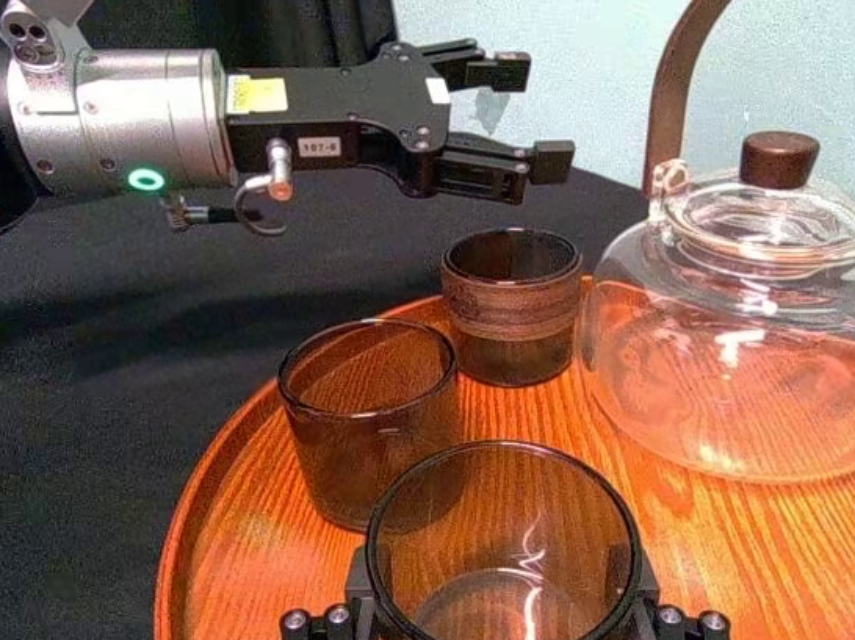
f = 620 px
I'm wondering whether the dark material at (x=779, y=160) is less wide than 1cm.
No
